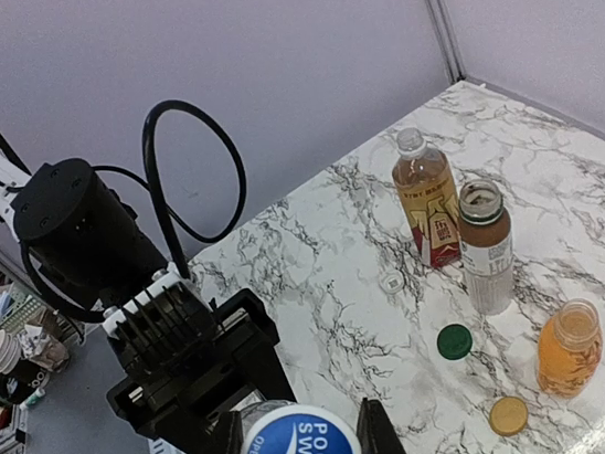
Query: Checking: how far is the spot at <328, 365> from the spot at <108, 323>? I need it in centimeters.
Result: Approx. 36.2 centimetres
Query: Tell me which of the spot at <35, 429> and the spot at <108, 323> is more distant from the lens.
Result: The spot at <35, 429>
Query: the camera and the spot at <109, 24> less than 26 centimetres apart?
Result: No
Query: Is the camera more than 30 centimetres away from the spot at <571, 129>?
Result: Yes
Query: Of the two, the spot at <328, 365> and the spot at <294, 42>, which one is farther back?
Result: The spot at <294, 42>
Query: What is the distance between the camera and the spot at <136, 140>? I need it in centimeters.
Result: Approx. 61.2 centimetres
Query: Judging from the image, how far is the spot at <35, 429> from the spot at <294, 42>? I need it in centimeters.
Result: Approx. 92.5 centimetres
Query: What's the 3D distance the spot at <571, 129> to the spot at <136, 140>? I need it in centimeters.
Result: Approx. 74.2 centimetres
